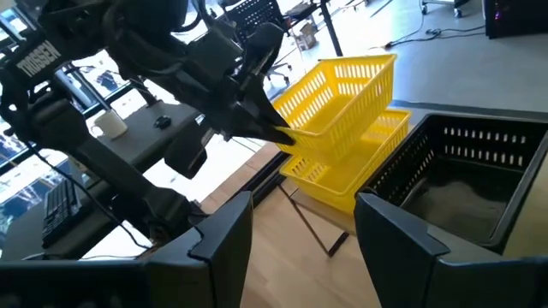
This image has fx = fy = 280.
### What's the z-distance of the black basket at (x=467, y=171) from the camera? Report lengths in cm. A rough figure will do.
About 32 cm.

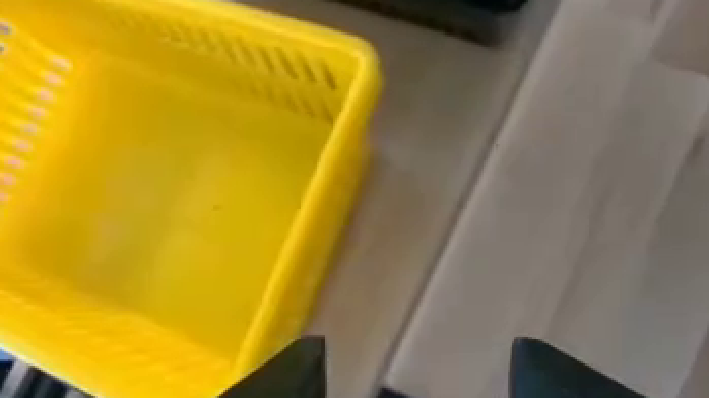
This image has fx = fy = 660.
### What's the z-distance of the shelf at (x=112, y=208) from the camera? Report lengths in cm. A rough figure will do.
About 26 cm.

